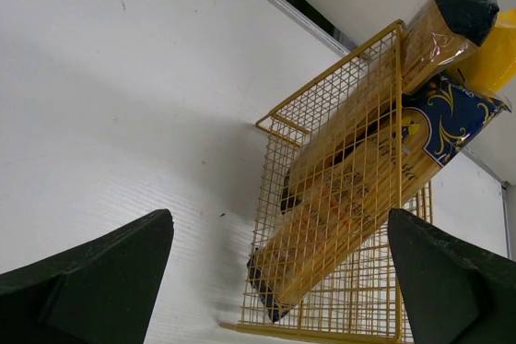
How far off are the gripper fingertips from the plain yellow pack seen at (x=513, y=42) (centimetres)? 26.4
